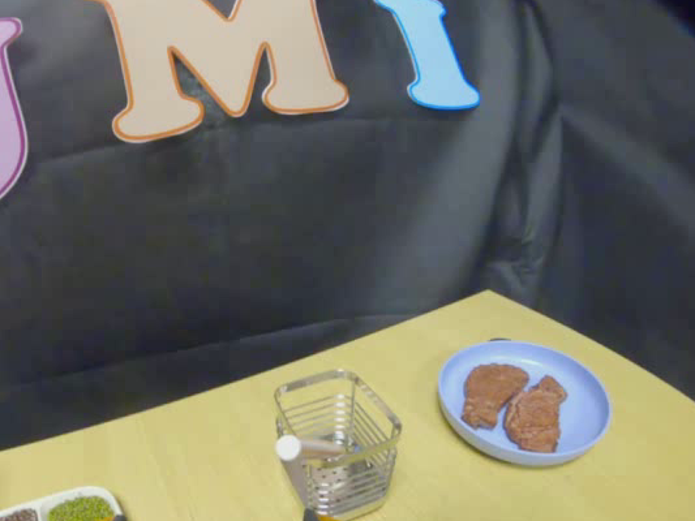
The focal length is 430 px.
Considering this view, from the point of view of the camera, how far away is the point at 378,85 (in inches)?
28.04

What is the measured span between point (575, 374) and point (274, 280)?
0.458 metres

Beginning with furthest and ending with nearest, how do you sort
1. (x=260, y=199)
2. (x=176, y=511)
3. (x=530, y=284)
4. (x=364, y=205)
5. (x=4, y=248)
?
1. (x=530, y=284)
2. (x=364, y=205)
3. (x=260, y=199)
4. (x=4, y=248)
5. (x=176, y=511)

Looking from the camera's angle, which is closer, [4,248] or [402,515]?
[402,515]

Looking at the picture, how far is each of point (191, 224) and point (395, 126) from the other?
42.3 cm

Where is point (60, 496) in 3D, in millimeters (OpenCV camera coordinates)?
(-236, 226, 247)

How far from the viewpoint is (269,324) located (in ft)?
2.132

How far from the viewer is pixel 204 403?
43.6 centimetres

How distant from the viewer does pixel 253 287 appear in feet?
2.055

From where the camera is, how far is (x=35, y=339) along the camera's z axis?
1.453 feet

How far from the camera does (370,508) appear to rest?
29.6 centimetres

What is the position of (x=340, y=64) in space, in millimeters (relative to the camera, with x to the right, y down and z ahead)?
(18, -383, 658)

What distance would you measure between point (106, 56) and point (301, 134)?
311mm

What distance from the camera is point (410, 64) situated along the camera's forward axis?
749mm

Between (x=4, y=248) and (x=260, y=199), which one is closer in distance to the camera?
(x=4, y=248)

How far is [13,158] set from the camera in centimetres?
40.0

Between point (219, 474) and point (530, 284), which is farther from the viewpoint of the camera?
point (530, 284)

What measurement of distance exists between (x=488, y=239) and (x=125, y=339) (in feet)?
2.493

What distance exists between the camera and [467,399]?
0.433m

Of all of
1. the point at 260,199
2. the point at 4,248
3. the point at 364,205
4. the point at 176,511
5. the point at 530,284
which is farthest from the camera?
the point at 530,284

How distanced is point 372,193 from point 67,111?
1.602ft

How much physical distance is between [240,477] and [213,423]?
0.297 feet

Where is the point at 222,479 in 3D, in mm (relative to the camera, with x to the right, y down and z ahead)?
(-104, 224, 323)
